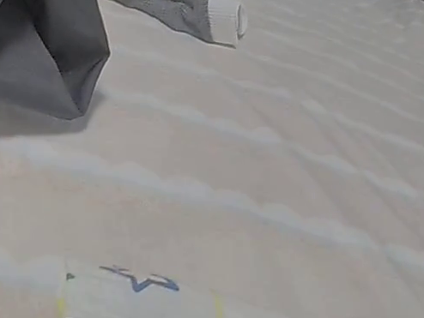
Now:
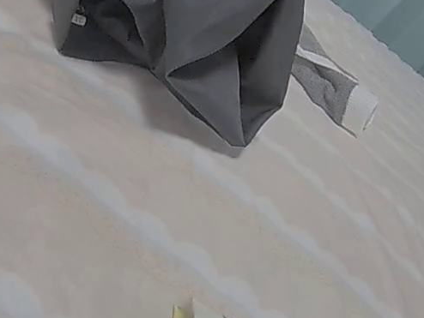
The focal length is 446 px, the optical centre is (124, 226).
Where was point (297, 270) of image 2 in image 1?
[189, 228]
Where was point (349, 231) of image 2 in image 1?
[248, 154]
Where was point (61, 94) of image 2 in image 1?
out of view
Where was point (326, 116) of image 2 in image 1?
[192, 38]
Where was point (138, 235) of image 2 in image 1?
out of view
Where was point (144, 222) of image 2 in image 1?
out of view
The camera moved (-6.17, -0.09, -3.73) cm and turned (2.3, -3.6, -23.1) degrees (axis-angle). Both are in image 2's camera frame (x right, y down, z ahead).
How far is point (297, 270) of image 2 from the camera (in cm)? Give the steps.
Same point in image 1: (189, 228)
Lens distortion: too large to triangulate
Depth by eye ~ 25.4 cm
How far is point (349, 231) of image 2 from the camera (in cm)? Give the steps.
Same point in image 1: (248, 154)
Lens distortion: too large to triangulate
Depth by eye ~ 31.3 cm
